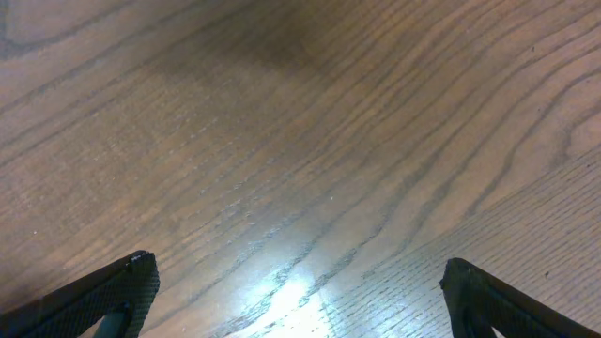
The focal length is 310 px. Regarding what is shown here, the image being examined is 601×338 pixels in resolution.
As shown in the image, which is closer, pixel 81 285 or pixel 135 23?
pixel 81 285

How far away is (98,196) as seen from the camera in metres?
0.204

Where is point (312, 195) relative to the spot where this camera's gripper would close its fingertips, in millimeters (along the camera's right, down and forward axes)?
(10, -16, 108)

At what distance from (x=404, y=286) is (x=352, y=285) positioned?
0.117 ft

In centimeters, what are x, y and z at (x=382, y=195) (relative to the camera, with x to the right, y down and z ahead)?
(5.6, 1.9, 20.2)

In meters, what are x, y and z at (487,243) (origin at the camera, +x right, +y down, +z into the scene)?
(0.129, 0.052, 0.205)

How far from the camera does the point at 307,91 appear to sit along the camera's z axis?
0.640ft

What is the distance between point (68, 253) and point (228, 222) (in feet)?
0.377

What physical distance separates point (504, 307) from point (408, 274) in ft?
0.489

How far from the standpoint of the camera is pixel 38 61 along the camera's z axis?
194mm

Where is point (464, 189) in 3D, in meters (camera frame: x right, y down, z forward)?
(0.111, 0.014, 0.201)

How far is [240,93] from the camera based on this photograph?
7.70 inches

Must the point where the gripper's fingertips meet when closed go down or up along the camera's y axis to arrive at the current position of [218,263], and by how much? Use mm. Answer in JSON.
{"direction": "down", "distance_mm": 31}

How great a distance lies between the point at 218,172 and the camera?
7.93 inches

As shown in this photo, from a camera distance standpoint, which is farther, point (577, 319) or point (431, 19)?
point (577, 319)

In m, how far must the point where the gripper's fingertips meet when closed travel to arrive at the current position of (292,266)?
0.118

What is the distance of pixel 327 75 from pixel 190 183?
114 millimetres

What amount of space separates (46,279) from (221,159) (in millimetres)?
151

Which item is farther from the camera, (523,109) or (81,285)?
(523,109)

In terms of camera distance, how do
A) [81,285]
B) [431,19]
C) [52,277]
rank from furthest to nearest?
[52,277], [431,19], [81,285]

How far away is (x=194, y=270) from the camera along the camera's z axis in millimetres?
210

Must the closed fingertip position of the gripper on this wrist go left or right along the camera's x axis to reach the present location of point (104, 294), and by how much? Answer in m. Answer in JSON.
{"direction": "left", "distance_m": 0.047}

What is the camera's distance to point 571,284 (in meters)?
0.208

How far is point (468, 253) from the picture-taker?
8.12 inches

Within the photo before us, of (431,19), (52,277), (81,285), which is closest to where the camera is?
(81,285)

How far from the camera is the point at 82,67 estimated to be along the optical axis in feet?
0.638

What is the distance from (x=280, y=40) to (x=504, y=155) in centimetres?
16.4
